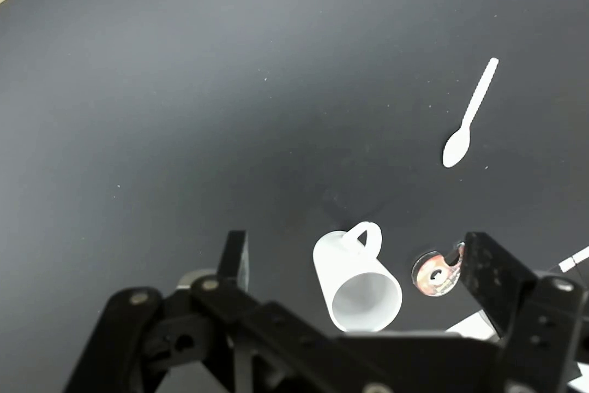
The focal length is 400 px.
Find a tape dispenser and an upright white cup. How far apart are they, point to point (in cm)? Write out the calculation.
Tape dispenser: at (425, 279), depth: about 58.8 cm
Upright white cup: at (337, 267), depth: about 46.5 cm
Difference in the image plane: about 15.0 cm
Depth difference = 58.8 - 46.5 = 12.3 cm
Straight-line distance = sqrt(difference in the image plane^2 + depth difference^2) = sqrt(15.0^2 + 12.3^2) = 19.4 cm
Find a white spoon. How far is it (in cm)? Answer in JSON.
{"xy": [467, 120], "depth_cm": 53.1}
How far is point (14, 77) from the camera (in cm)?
44.9
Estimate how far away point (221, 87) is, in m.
0.48
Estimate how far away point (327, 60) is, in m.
0.48
